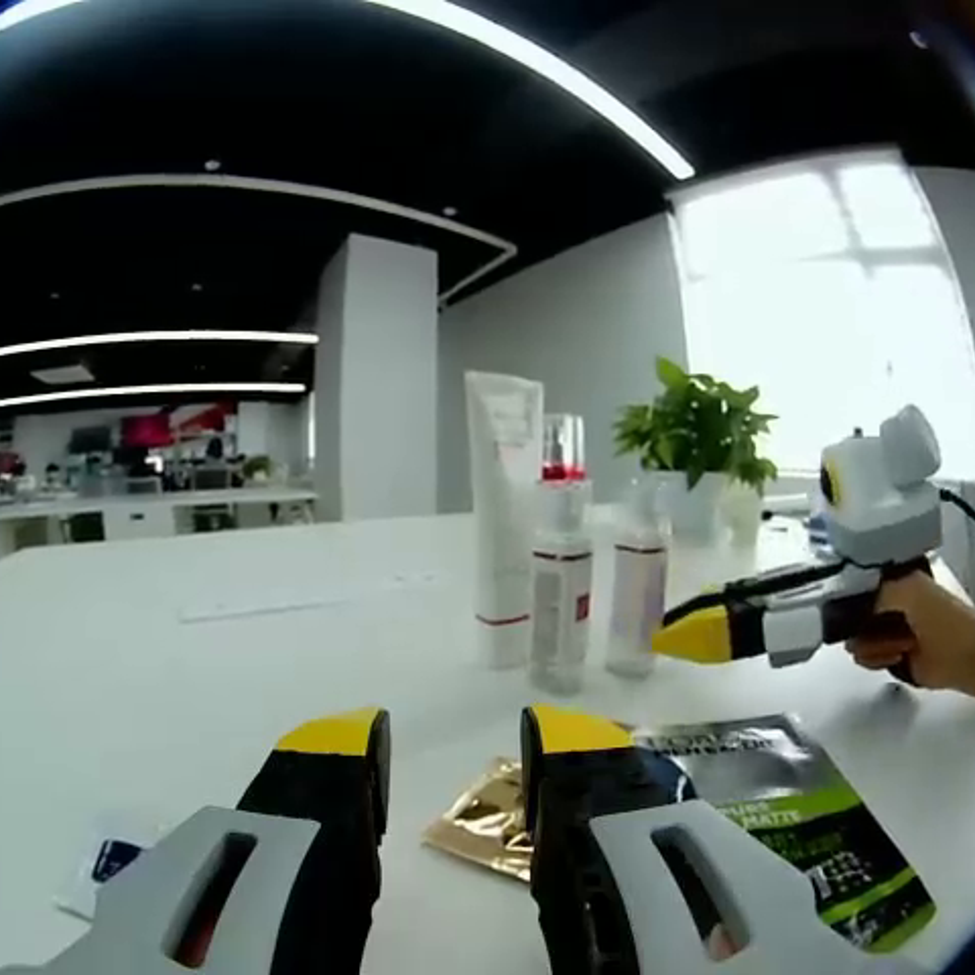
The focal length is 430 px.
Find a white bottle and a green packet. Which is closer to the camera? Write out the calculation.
White bottle: at (561, 547), depth ≈ 22.2 cm
Green packet: at (760, 770), depth ≈ 12.0 cm
Comparison: 12.0 < 22.2
Closer to the camera: green packet
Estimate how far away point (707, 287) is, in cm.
184.4
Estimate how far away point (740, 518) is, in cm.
69.3
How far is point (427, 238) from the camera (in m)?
2.74
